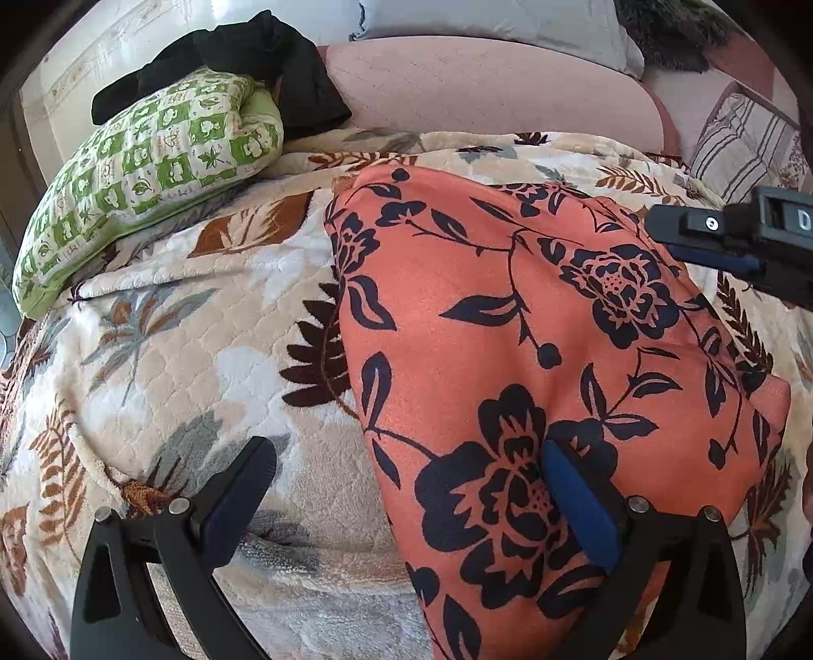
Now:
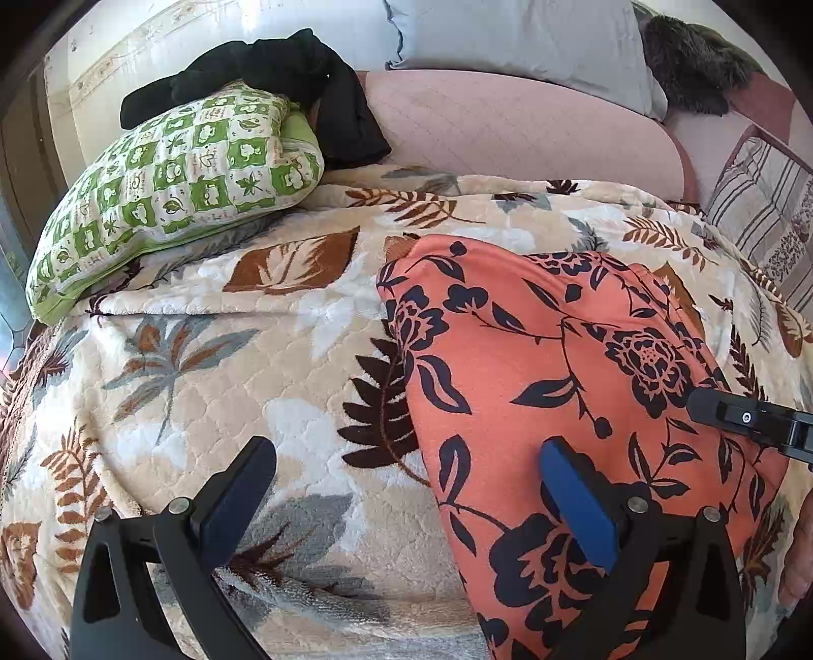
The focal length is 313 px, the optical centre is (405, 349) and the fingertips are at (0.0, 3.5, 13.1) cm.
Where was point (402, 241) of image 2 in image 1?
[347, 179]
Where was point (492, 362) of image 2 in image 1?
[423, 274]
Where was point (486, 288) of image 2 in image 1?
[424, 201]
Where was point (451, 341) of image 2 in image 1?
[381, 257]
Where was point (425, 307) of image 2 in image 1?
[359, 231]
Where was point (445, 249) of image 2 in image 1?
[386, 177]
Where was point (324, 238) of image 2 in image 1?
[282, 199]
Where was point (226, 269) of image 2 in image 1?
[191, 239]
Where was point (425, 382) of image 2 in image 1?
[354, 302]
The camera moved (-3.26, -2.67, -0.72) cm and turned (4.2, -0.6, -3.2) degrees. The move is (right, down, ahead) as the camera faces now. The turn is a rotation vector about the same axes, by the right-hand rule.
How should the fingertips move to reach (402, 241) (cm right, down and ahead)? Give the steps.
Match in image 1: (347, 179)
Lens distortion: too large to triangulate
Depth by eye ≈ 22.7 cm
Right of the camera ≈ -0.2 cm
Down from the camera ≈ -8.1 cm
From the fingertips = (right, down, depth) - fingertips = (-0.2, -8.1, 22.7) - (0.0, 3.5, 13.1) = (-0.2, -11.6, 9.6) cm
Between the fingers? no
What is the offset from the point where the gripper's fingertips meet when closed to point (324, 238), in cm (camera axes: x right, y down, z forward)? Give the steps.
Match in image 1: (282, 199)
Lens distortion: too large to triangulate
Depth by eye ≈ 29.0 cm
Right of the camera ≈ -8.0 cm
Down from the camera ≈ -11.0 cm
From the fingertips = (right, down, depth) - fingertips = (-8.0, -11.0, 29.0) - (0.0, 3.5, 13.1) = (-8.0, -14.5, 15.9) cm
Between the fingers? no
